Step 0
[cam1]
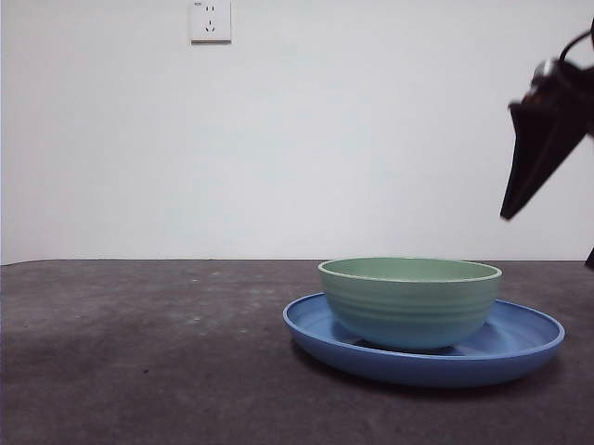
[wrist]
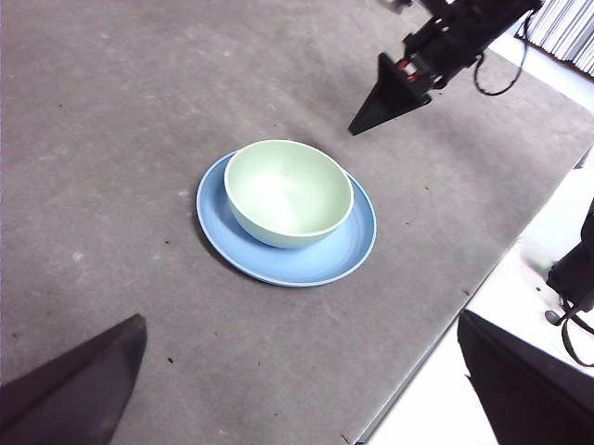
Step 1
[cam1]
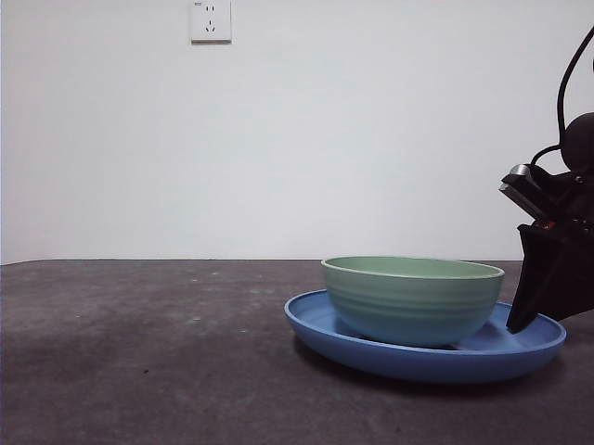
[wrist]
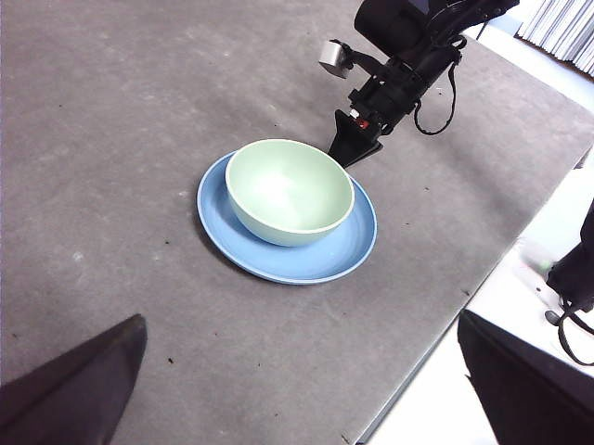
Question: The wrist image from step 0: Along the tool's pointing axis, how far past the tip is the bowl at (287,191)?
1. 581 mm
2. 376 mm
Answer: 2

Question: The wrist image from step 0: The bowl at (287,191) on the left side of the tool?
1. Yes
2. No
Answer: 1

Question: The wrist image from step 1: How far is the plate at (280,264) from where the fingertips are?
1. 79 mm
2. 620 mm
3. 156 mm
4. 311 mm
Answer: 4

